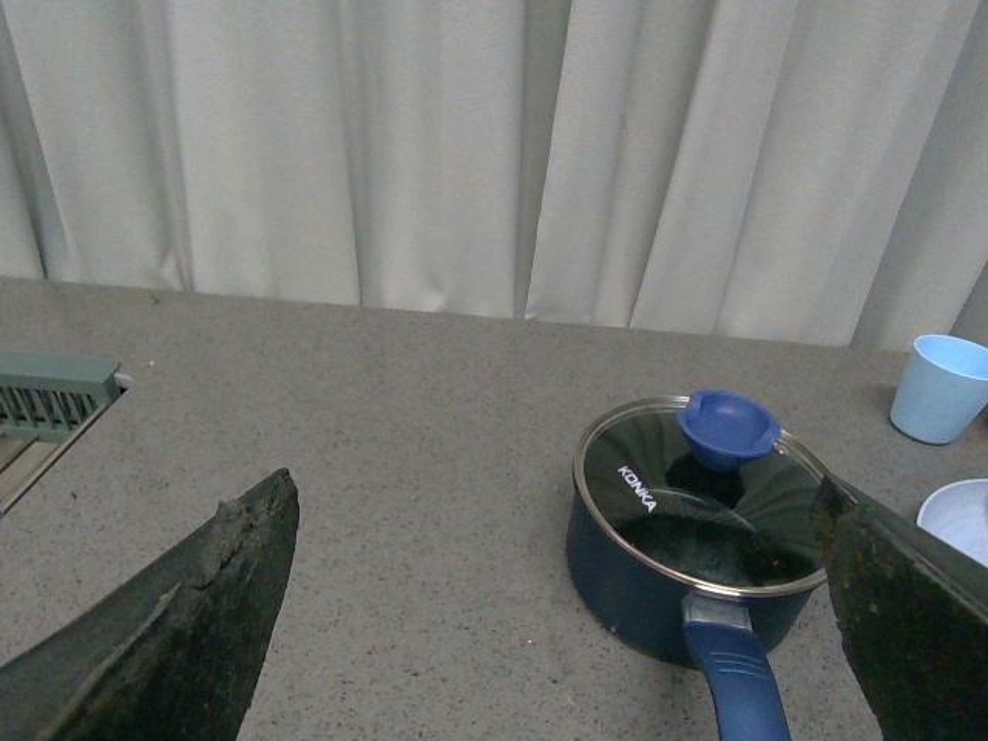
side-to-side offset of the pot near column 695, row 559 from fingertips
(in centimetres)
10.0 to the right

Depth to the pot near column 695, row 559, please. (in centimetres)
33.5

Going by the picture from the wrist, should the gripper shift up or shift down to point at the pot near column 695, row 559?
down

